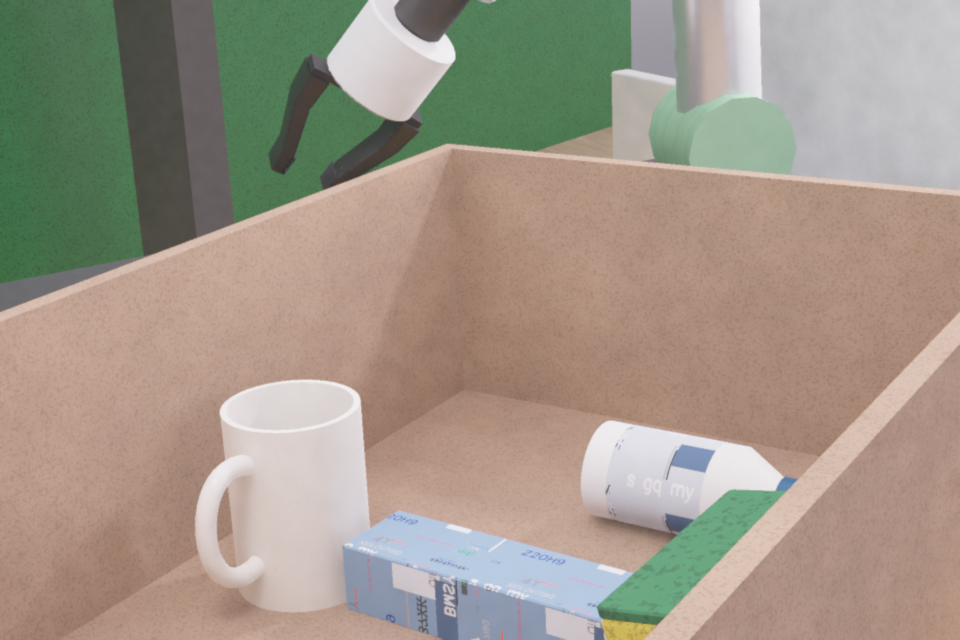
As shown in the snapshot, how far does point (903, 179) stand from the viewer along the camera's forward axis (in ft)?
4.749

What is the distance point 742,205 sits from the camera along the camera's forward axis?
2.950 feet

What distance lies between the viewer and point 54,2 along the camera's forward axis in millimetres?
4026

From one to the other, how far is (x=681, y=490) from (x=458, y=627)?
0.480ft

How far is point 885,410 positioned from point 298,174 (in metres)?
4.357

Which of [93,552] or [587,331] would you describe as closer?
[93,552]

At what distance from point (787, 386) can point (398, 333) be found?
0.243 m

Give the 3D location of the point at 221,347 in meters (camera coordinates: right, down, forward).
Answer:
(-0.139, 0.015, 0.830)

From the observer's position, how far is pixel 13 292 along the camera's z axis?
4.346 feet

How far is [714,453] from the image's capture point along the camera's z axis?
80.5 cm

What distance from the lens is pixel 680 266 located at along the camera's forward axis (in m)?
0.933

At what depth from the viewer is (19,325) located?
70.8 cm

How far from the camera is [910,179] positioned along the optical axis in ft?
4.724

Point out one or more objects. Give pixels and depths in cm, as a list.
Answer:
- bottle (666,475): 80.8 cm

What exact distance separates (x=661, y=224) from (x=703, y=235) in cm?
2.8

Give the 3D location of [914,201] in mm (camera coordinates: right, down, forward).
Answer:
(237, -65, 844)

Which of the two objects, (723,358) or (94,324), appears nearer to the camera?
(94,324)

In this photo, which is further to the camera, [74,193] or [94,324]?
[74,193]
